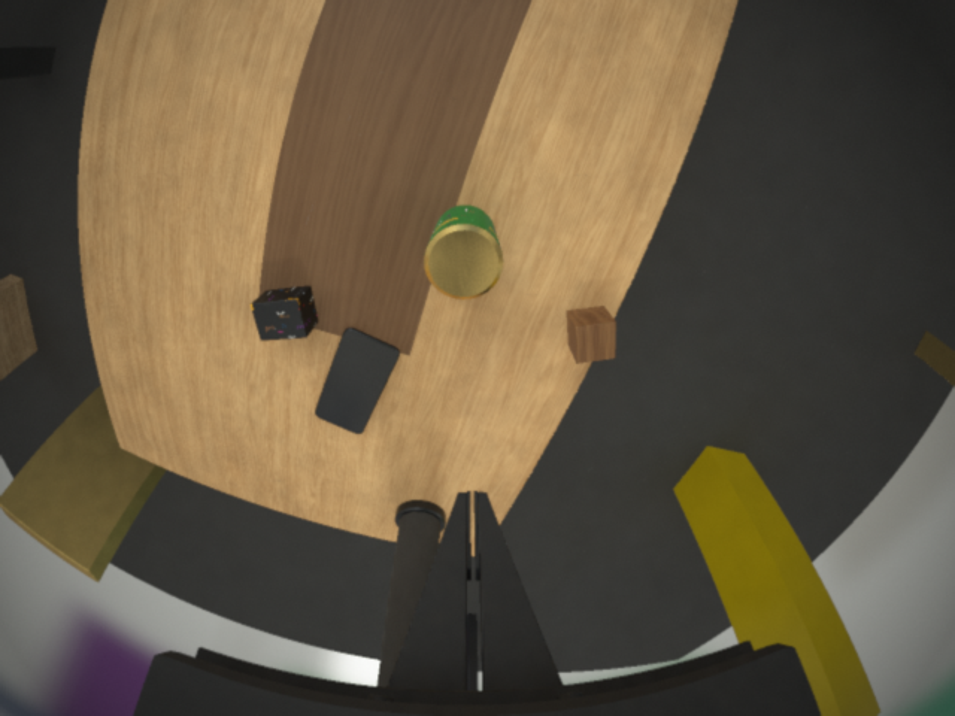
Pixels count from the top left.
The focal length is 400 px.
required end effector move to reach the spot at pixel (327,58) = left by 6 inches, up by 9 inches and forward by 14 inches
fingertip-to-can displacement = left by 0 inches, up by 1 inch and forward by 9 inches
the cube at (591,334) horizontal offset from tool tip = right by 5 inches
